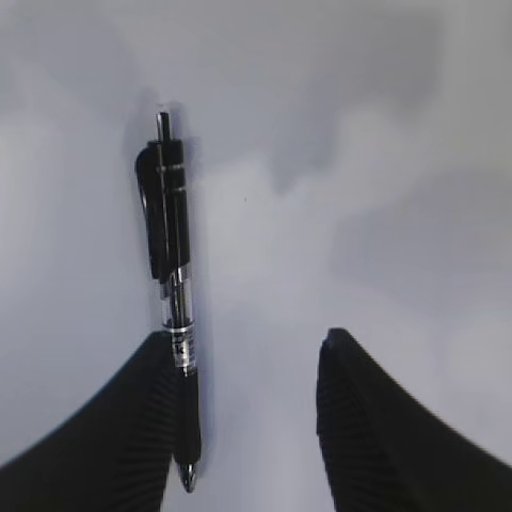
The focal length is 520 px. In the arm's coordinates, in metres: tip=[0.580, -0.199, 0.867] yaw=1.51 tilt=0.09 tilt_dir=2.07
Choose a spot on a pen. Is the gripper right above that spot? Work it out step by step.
Pen: pixel (174, 257)
Where the gripper would land: (225, 232)
Gap right in the image: about -0.018 m
Gap up in the image: about -0.005 m
Image right, in the arm's axes = (cos(yaw), sin(yaw)) = (cos(1.51), sin(1.51)) = (0.061, 0.998)
Image up, in the arm's axes = (-sin(yaw), cos(yaw)) = (-0.998, 0.061)
Move = gap right * image right + gap up * image up = -0.018 * (0.061, 0.998) + (-0.005) * (-0.998, 0.061) = (0.004, -0.018) m
Goal = tip + move = (0.580, -0.199) + (0.004, -0.018) = (0.584, -0.217) m
Distance to move = sqrt(0.004^2 + (-0.018)^2) = 0.018 m
Lined up (within 0.02 m)? 0.018 < 0.02, so yes
